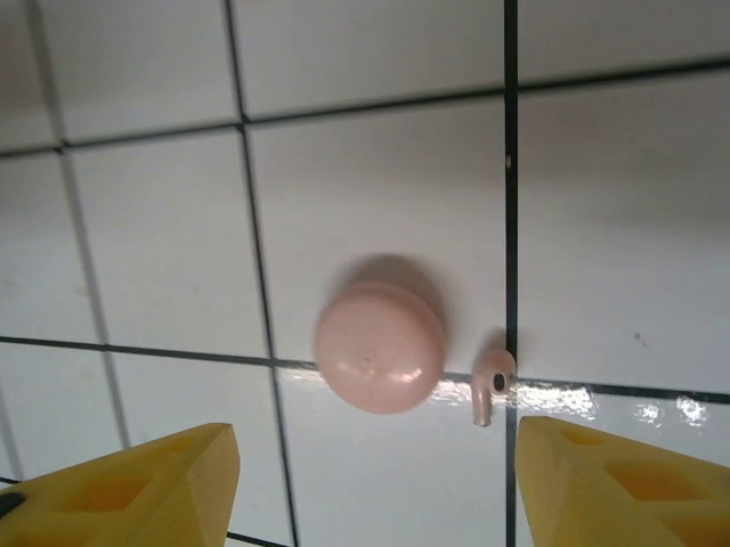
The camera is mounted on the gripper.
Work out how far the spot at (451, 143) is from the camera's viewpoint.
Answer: 5.9in.
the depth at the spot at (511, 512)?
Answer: 6.9in.
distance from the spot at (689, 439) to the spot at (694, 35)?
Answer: 4.9in.
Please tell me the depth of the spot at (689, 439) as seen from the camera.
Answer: 5.8in.
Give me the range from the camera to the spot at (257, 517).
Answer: 8.8in.
